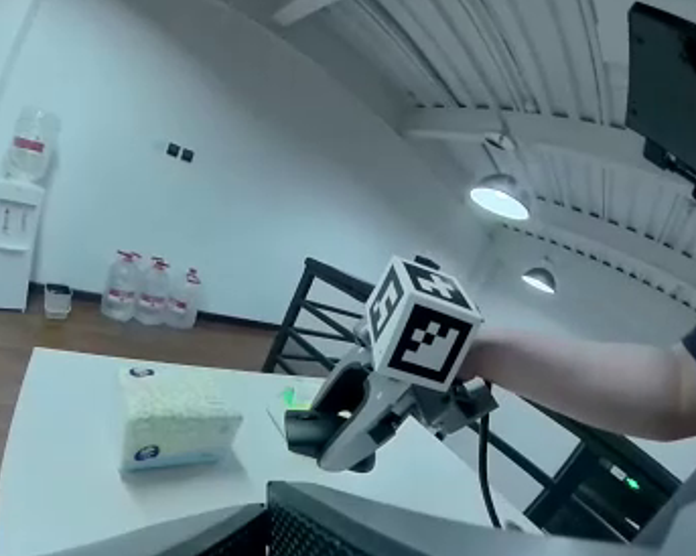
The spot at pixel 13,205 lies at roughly 1159mm from the camera.
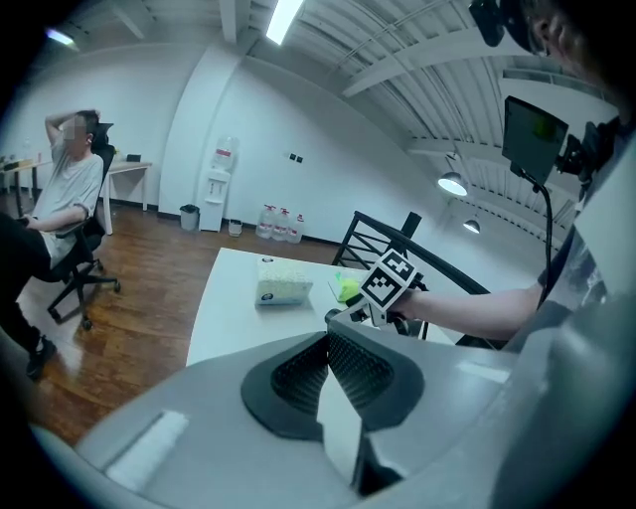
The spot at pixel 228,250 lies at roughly 456mm from the camera.
